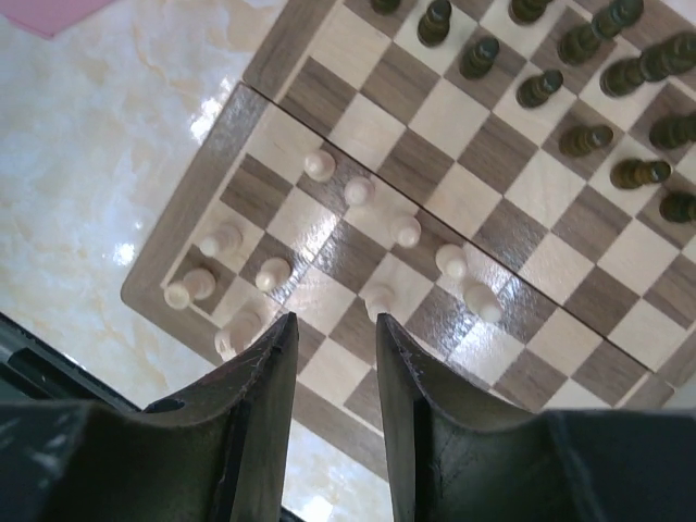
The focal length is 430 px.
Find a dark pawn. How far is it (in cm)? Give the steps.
Location: (476, 60)
Edge pixels: (469, 47), (489, 67)
Size in pixels = sqrt((489 - 469)**2 + (67 - 47)**2) = 28 px
Actual size ~ 1.3 cm
Depth = focal length * actual size / size in pixels = 430 * 1.3 / 28 = 20.0 cm
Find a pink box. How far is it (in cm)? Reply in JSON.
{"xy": [45, 19], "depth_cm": 23.0}
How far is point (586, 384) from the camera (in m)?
0.234
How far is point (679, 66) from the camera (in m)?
0.164
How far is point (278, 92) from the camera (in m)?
0.219
